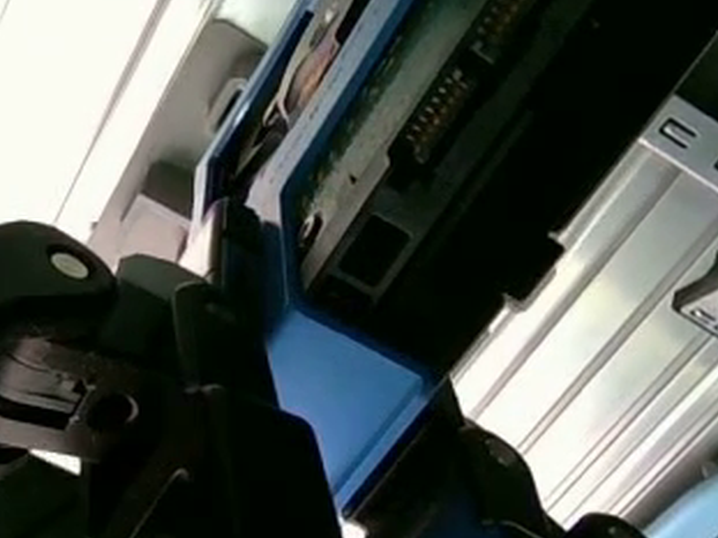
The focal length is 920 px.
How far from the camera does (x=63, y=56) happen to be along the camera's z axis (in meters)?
0.429

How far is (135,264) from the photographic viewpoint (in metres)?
0.126

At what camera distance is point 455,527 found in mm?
115

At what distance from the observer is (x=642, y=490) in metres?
0.565

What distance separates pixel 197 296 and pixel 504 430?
0.438 meters

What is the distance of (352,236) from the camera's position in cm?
13.0

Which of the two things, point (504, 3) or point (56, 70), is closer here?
point (504, 3)

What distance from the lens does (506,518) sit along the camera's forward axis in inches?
4.45

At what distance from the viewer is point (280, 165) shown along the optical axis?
0.170m

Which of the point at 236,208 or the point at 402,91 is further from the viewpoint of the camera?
the point at 236,208

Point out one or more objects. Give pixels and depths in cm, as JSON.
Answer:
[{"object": "disk", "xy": [481, 26], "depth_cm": 12.7}]

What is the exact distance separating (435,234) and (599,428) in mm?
446

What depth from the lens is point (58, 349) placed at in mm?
103

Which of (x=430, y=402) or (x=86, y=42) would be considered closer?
(x=430, y=402)

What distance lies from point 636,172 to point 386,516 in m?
0.384

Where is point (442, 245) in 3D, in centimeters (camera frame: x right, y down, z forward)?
(1.1, -0.3, 12.9)

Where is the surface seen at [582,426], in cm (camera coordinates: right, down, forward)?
(12.9, 9.2, 54.2)

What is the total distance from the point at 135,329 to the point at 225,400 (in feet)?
0.078
